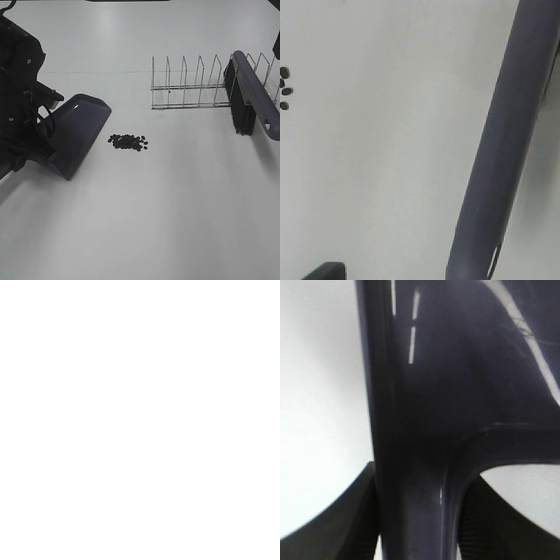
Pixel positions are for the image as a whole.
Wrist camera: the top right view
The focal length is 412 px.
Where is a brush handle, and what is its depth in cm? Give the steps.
Position in the image: (506, 158)
Edge pixels: (481, 139), (526, 152)
Size in pixels = sqrt((526 - 481)^2 + (152 - 139)^2) = 47 px
Real size ≈ 2.7 cm
Depth = focal length * real size / size in pixels = 412 * 2.7 / 47 = 23.7 cm
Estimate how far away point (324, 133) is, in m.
0.370
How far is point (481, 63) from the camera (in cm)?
35.2
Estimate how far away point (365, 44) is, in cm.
36.3
